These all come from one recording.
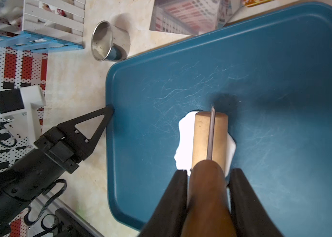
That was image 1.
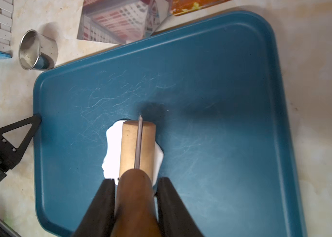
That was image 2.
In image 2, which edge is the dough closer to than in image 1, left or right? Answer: left
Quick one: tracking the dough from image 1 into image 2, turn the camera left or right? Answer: left
